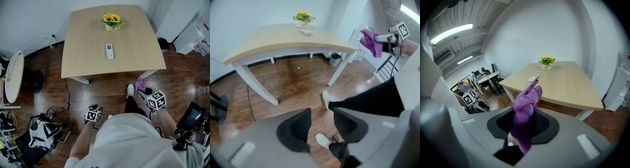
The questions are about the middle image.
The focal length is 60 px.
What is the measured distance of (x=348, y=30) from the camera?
82.3cm

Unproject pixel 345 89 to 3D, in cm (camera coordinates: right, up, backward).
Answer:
(63.0, -11.4, -110.9)

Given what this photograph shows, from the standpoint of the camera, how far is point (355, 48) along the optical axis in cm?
41.7

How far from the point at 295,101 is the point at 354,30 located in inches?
71.62

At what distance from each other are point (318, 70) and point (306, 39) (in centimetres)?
95.9

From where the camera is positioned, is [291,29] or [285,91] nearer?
[291,29]

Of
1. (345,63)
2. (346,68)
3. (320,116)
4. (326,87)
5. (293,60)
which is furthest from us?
(346,68)

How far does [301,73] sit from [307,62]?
37.3 cm

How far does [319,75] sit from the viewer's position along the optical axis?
1.152m

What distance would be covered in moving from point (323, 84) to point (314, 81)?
164 mm

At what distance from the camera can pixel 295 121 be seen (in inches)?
2.83

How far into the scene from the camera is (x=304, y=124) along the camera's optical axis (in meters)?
0.094

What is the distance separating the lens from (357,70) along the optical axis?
63.43 inches

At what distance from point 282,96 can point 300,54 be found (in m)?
1.009

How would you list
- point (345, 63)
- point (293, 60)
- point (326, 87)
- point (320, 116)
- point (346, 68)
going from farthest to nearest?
point (346, 68)
point (293, 60)
point (326, 87)
point (320, 116)
point (345, 63)

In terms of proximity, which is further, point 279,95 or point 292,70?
point 292,70

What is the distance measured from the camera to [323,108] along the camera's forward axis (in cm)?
83.8

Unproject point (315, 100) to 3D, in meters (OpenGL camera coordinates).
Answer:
(0.014, -0.247, -0.883)

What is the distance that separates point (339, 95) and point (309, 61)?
3.275 ft

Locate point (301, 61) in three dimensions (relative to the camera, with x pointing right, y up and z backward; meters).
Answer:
(-0.307, 0.503, -1.255)

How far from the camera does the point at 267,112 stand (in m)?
0.636

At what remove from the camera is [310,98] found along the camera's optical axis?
87.9 centimetres

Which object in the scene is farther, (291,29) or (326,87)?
(326,87)
